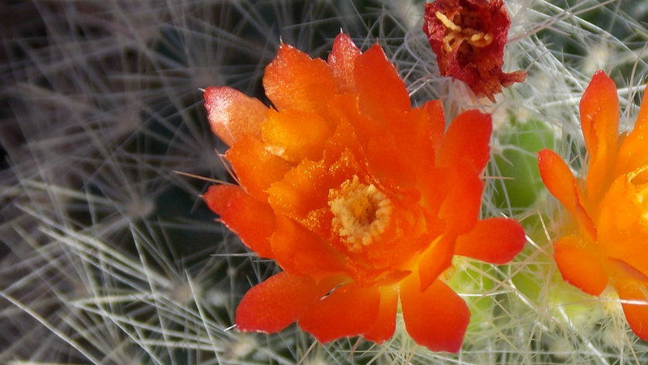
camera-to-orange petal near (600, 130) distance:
10.4 cm.
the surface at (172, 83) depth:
13.5 cm.
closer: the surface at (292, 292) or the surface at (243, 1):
The surface at (292, 292).
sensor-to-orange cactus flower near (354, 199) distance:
10.3 cm.
